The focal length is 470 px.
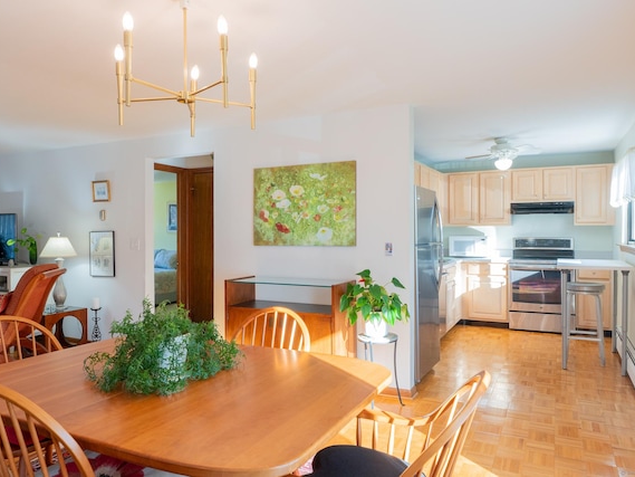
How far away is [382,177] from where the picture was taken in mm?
3612

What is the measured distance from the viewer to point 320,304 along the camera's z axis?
3.86 metres

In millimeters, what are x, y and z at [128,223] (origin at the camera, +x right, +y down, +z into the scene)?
(-1982, -153, 4959)

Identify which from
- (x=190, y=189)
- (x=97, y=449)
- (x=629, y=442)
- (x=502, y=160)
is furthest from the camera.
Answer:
(x=190, y=189)

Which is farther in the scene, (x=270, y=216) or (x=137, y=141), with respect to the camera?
(x=137, y=141)

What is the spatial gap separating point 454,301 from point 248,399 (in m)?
4.65

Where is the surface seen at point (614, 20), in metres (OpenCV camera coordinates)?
(1.40, -1.02, 2.19)

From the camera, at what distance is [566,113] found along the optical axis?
12.6 ft

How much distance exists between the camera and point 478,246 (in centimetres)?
639

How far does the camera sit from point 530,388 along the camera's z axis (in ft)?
11.9

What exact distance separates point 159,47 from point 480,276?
15.8 feet

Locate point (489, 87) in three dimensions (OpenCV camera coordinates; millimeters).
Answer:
(1167, -1023, 3177)

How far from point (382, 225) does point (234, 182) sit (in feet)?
4.76

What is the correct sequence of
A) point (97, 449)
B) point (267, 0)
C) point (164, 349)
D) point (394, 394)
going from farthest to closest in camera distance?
point (394, 394) > point (267, 0) > point (164, 349) > point (97, 449)

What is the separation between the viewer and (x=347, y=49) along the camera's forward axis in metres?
2.49

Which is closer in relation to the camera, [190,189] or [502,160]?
[502,160]

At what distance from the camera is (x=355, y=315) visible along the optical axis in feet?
10.9

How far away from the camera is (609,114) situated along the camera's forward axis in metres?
3.88

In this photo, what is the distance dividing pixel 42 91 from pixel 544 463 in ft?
12.8

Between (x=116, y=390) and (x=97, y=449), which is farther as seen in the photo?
(x=116, y=390)

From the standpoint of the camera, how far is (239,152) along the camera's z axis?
13.9 ft

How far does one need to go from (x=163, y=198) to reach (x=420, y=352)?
588 centimetres

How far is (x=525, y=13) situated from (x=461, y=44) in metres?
0.38
